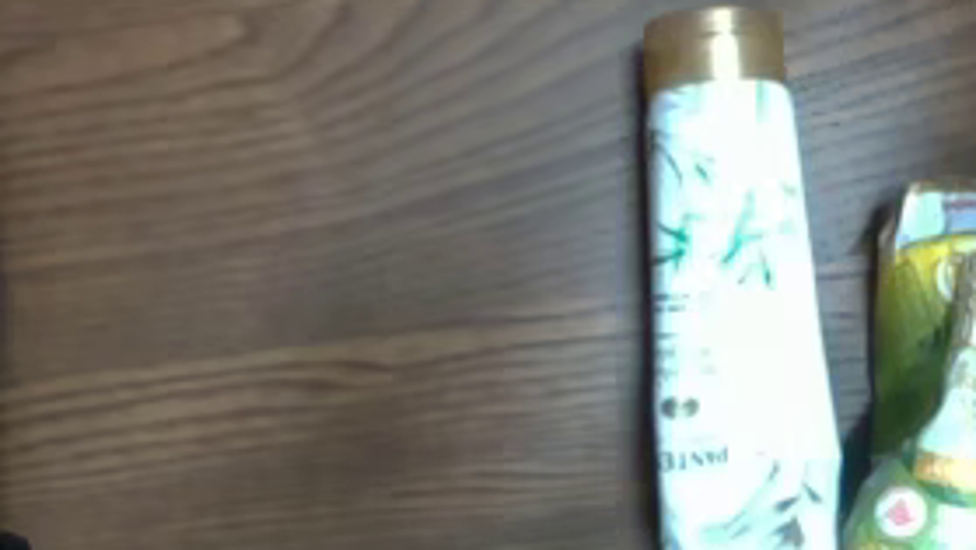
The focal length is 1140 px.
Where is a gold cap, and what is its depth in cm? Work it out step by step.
Pixel: (704, 47)
Edge pixels: (645, 54), (780, 39)
Size in the image = √((780 − 645)² + (54 − 39)²) = 136 px
Real size ≈ 4.6 cm
Distance = focal length × real size / size in the image = 1140 × 4.6 / 136 = 38.6 cm
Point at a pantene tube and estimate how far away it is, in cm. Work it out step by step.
Pixel: (743, 397)
Edge pixels: (650, 341), (822, 331)
Size in the image = √((822 − 650)² + (341 − 331)²) = 172 px
Real size ≈ 5.6 cm
Distance = focal length × real size / size in the image = 1140 × 5.6 / 172 = 37.1 cm
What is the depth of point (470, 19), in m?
0.42
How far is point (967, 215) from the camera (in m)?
0.37
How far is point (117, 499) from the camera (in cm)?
39.7
